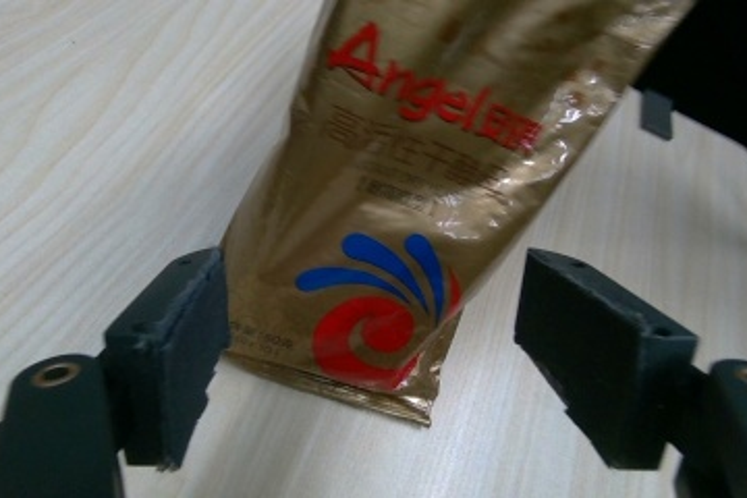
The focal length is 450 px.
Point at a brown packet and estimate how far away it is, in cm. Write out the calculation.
Location: (461, 90)
Edge pixels: (303, 81), (526, 221)
Apparent size = √((526 − 303)² + (221 − 81)²) = 263 px
Real size ≈ 7.4 cm
Distance = focal length × real size / apparent size = 450 × 7.4 / 263 = 12.7 cm
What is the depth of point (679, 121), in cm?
31.1
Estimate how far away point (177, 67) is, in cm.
22.8
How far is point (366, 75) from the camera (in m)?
0.12
